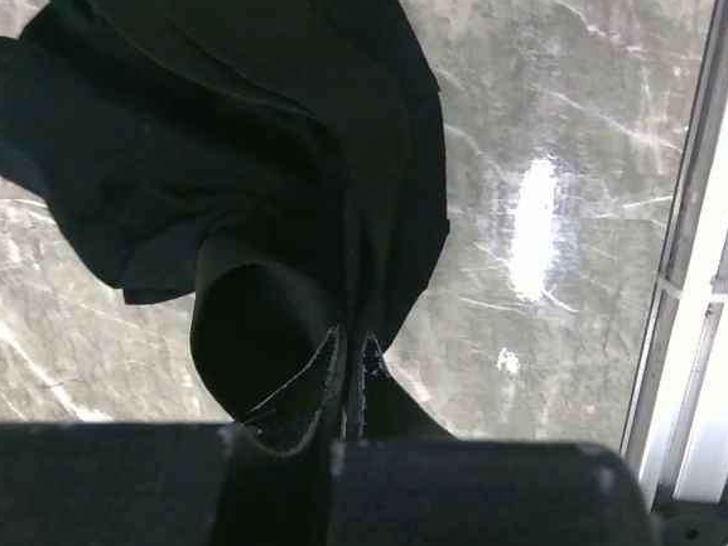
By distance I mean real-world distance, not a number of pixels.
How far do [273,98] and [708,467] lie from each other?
252mm

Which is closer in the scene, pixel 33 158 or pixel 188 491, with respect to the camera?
pixel 188 491

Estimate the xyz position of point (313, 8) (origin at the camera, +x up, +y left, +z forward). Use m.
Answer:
(0.096, 0.018, 0.180)

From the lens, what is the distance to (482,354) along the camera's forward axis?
0.219 m

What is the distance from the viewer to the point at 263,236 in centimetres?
19.2

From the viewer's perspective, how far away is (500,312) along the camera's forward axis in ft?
0.693

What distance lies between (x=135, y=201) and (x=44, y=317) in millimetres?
87

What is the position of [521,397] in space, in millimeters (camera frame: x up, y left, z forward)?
(-57, -72, 223)

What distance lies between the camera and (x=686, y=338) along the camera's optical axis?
0.205m

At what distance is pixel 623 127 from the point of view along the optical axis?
183mm

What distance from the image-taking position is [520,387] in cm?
22.2

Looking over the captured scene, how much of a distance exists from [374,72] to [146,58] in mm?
86

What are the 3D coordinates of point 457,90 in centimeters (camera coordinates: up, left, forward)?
(6.9, -3.5, 18.6)

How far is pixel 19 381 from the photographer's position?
10.02 inches

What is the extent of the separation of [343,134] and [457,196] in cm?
5.1

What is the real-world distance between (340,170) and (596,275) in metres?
0.113

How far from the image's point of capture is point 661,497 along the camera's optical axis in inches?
9.13

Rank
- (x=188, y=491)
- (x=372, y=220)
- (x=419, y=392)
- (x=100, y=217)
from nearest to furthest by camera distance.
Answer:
(x=188, y=491) < (x=372, y=220) < (x=100, y=217) < (x=419, y=392)

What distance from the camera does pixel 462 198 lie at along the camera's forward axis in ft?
0.650

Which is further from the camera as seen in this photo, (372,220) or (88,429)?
(372,220)

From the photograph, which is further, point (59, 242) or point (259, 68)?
point (59, 242)

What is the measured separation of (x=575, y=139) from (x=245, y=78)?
4.97 inches

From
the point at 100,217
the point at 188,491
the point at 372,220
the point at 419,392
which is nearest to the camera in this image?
the point at 188,491
